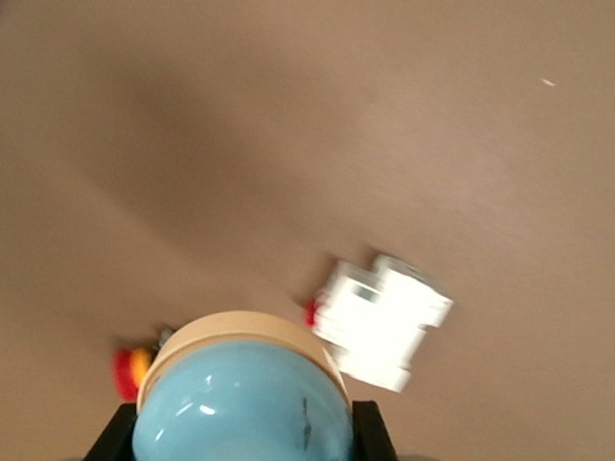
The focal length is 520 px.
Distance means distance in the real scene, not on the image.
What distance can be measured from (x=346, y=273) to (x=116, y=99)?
187 mm

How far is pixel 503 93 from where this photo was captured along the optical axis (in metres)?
0.325

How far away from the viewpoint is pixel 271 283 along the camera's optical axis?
0.360 metres

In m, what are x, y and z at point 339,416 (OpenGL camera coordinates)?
(0.008, -0.046, -0.127)

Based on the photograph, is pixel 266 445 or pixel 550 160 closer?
pixel 266 445

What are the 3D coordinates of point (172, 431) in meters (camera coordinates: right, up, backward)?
(-0.031, -0.047, -0.118)

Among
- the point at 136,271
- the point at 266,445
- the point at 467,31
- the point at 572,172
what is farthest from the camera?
the point at 136,271

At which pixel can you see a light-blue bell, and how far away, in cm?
[244, 440], 11.4 cm

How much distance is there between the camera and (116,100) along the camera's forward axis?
330mm

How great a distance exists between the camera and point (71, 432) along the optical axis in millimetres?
395

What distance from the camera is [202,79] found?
0.326 m

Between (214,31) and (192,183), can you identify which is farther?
(192,183)

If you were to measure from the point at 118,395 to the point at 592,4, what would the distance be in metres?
0.413

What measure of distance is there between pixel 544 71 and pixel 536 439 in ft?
0.851

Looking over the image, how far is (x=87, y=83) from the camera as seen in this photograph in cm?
32.8

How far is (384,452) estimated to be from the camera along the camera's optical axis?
12.5 cm

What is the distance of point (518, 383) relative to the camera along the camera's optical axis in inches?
14.69

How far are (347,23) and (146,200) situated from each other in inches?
6.84
